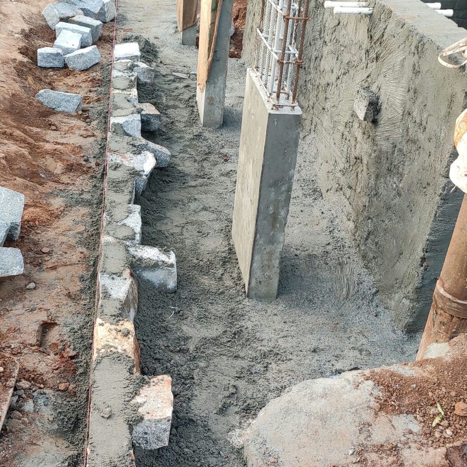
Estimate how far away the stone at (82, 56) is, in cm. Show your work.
Edges: (65, 64), (100, 53)
Real size ≈ 31.8 cm
Size in the image = √((100 − 65)² + (64 − 53)²) = 37 px
Focal length ≈ 680 px
Depth = focal length × real size / size in the image = 680 × 31.8 / 37 = 584.4 cm
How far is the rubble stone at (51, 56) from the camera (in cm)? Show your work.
Edges: (37, 53), (66, 53)
Real size ≈ 26.9 cm
Size in the image = 66 − 37 = 29 px
Depth = focal length × real size / size in the image = 680 × 26.9 / 29 = 630.8 cm
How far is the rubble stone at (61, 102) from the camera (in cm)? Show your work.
Edges: (35, 97), (81, 104)
Real size ≈ 34.9 cm
Size in the image = √((81 − 35)² + (104 − 97)²) = 47 px
Depth = focal length × real size / size in the image = 680 × 34.9 / 47 = 504.9 cm
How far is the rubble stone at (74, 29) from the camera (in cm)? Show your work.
Edges: (55, 29), (93, 39)
Real size ≈ 37.8 cm
Size in the image = √((93 − 55)² + (39 − 29)²) = 39 px
Depth = focal length × real size / size in the image = 680 × 37.8 / 39 = 659.1 cm
